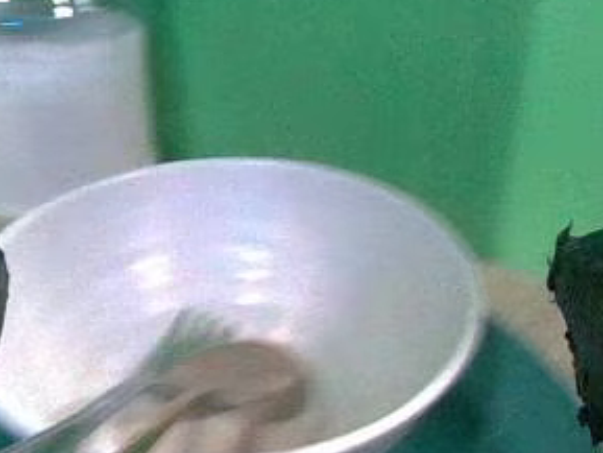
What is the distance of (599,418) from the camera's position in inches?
3.75

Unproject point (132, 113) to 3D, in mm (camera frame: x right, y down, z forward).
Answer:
(-80, -53, 392)

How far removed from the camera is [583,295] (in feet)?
0.321

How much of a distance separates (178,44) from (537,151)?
181 mm

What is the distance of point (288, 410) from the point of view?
0.280 meters

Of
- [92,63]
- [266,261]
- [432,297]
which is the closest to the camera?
[432,297]

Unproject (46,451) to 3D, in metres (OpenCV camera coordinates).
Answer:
(-0.059, 0.052, 0.193)

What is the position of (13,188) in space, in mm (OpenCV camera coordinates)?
(-133, -17, 380)

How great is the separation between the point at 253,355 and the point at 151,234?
2.26 inches

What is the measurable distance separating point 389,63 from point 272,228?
0.331 feet

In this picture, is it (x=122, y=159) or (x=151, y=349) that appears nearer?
(x=151, y=349)

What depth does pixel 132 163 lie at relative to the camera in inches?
15.88

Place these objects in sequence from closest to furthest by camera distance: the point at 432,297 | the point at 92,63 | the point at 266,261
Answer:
the point at 432,297 < the point at 266,261 < the point at 92,63

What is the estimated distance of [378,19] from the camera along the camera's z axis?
360 millimetres

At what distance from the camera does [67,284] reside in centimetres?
28.7

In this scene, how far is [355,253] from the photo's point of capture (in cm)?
29.6

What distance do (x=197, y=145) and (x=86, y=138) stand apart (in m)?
0.076

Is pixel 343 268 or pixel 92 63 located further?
pixel 92 63

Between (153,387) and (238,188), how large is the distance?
7.9 cm

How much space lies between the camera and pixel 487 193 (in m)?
0.370

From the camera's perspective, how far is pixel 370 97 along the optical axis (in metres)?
0.377

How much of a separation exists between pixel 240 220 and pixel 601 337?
0.227m

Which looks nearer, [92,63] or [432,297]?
[432,297]
